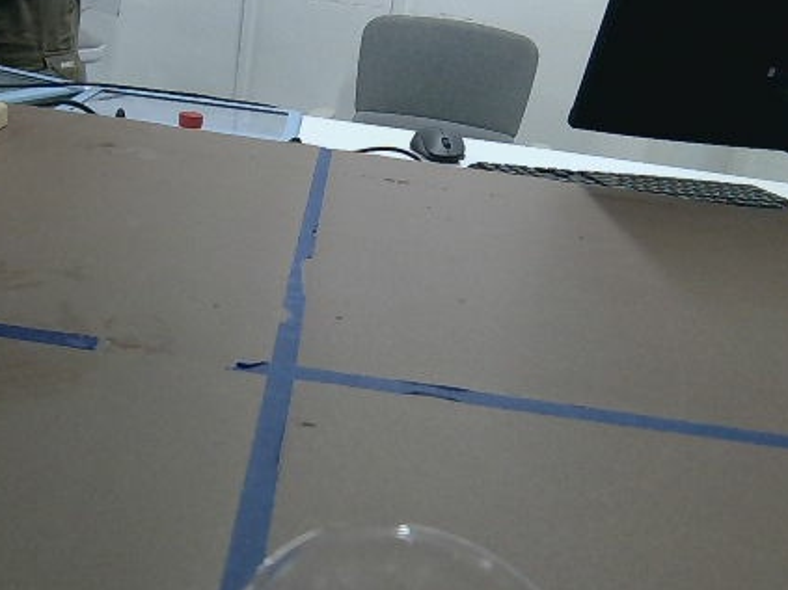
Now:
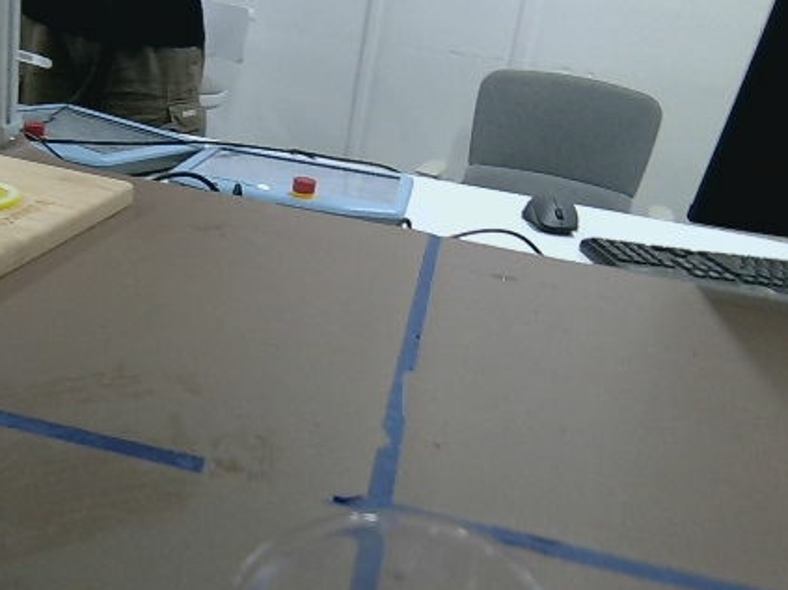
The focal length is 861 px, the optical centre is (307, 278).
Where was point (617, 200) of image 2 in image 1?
[500, 138]
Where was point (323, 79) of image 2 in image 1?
[205, 32]
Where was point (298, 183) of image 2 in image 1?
[185, 117]
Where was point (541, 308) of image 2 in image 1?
[434, 204]
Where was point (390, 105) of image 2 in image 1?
[274, 57]
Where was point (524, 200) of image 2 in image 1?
[411, 133]
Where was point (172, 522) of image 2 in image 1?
[66, 393]
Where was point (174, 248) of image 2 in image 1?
[55, 162]
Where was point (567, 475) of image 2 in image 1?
[469, 337]
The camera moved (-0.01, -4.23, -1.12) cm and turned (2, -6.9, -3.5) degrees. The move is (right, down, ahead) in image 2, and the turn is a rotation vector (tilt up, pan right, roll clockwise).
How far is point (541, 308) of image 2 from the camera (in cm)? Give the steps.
In image 1: (434, 204)
Lens distortion: small
Without the rotation = (434, 204) rotated by (-2, 6.9, 3.5) degrees = (545, 244)
Parallax in y = 244 - 308 = -64 px
Pixels from centre = 244 - 278 = -34 px
Depth = (focal length · move down - pixels from centre · move ahead) / parallax = (861 · (-4.23) - (-34) · (-1.12)) / (-64) = (-3642.03 - 38.08) / (-64) = -3680.11 / (-64) = 57.5 cm
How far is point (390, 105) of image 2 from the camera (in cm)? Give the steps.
In image 1: (274, 57)
Lens distortion: small
Without the rotation = (274, 57) rotated by (-2, 6.9, 3.5) degrees = (390, 90)
Parallax in y = 90 - 105 = -15 px
Pixels from centre = 90 - 278 = -188 px
Depth = (focal length · move down - pixels from centre · move ahead) / parallax = (861 · (-4.23) - (-188) · (-1.12)) / (-15) = (-3642.03 - 210.56) / (-15) = -3852.59 / (-15) = 256.8 cm
